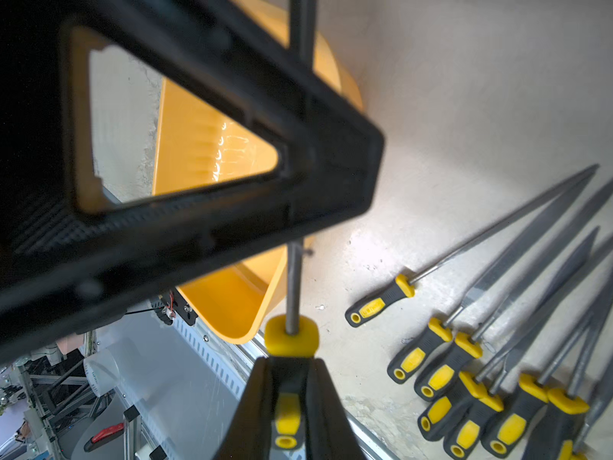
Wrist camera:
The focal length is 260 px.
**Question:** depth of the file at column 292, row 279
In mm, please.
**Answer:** ~77 mm

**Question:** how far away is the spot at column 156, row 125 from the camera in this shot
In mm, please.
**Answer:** ~337 mm

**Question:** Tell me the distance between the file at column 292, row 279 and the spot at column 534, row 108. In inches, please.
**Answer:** ~6 in

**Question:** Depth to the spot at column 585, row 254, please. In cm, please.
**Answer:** ~15 cm

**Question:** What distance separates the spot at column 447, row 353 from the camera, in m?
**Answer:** ~0.19 m

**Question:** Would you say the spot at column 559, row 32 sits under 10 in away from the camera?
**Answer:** Yes

